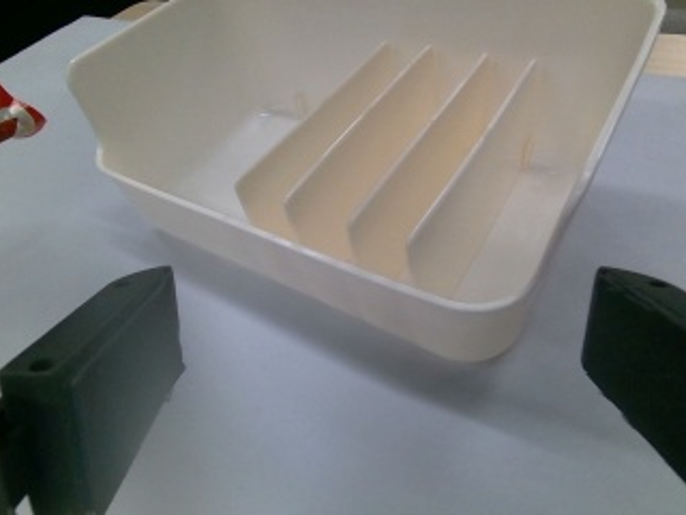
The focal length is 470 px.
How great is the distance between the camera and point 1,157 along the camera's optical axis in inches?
13.80

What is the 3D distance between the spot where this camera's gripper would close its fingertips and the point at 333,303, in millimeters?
84

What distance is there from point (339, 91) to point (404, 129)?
0.118ft

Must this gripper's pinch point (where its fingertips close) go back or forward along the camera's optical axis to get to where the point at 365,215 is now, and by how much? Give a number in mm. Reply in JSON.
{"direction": "forward", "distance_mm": 51}

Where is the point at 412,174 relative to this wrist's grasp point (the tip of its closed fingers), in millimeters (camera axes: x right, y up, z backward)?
(19, 39, -71)

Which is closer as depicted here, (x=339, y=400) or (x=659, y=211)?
(x=339, y=400)

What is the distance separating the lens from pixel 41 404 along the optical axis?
0.056 meters

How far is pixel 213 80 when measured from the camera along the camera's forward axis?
0.287 meters

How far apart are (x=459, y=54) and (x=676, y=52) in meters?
0.206

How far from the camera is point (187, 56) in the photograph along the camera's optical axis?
0.882 feet

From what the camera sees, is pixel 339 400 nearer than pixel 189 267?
Yes

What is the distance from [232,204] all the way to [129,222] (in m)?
0.064

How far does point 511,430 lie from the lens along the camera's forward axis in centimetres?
16.5

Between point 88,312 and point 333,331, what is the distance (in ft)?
0.450

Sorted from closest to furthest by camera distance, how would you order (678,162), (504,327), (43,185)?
(504,327), (678,162), (43,185)

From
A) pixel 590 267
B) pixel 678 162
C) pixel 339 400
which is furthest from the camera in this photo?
pixel 678 162

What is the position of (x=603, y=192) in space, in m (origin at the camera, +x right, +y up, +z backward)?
(0.128, 0.032, -0.229)

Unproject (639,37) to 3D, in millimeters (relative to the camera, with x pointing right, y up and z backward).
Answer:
(108, 80, -169)

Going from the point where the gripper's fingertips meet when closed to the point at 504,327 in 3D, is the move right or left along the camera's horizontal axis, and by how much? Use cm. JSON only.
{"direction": "right", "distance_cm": 4.5}

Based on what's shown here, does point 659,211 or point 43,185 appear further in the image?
point 43,185

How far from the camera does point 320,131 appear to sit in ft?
0.706

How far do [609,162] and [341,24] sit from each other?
0.523ft

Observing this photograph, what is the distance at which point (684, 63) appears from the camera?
1.025 feet

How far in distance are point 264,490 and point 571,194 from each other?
5.45 inches

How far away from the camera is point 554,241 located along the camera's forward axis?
0.409ft

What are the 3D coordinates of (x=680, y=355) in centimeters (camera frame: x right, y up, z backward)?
(5.4, -1.6, -7.4)

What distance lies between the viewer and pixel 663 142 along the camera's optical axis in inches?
9.67
